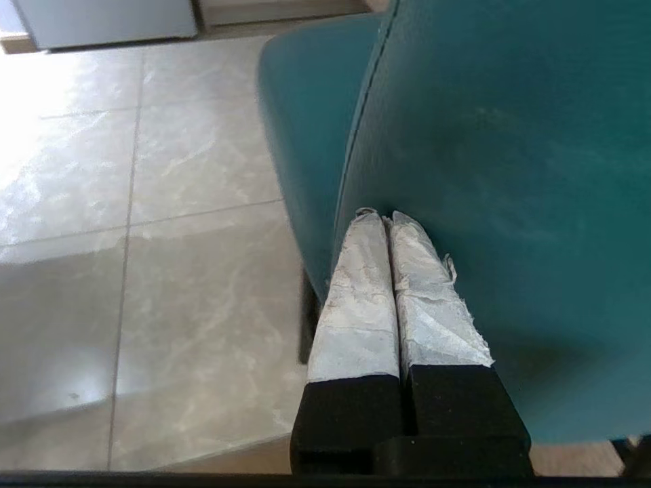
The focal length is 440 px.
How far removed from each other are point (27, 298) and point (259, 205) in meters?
0.54

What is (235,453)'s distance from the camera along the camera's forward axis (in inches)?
28.24

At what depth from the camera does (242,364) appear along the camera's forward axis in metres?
0.83

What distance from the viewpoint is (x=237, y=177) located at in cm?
121.1

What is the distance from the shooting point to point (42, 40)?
1.70 metres

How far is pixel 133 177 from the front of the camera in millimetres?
1212

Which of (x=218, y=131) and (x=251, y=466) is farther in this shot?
(x=218, y=131)

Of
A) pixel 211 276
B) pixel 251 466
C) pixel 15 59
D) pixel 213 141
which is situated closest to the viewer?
pixel 251 466

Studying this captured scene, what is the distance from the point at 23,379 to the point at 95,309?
0.17 m

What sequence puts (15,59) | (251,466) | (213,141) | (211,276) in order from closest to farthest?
(251,466)
(211,276)
(213,141)
(15,59)

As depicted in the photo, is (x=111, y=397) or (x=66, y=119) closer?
(x=111, y=397)

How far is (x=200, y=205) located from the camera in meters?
1.14

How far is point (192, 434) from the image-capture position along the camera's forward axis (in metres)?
0.74

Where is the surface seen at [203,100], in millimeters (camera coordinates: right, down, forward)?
(-403, -475, 1491)

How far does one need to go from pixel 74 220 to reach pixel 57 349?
1.208 feet

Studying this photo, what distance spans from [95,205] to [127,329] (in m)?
0.41

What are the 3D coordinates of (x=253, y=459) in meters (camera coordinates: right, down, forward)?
(-0.114, 0.346, 0.710)

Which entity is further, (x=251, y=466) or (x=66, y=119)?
(x=66, y=119)

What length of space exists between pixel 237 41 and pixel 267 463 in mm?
1636

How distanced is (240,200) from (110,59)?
99.0cm

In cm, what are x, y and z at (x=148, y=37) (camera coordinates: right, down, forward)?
(-69.5, -81.5, 178.3)

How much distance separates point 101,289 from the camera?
95.3 cm

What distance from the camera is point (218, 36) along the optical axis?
1.83 metres
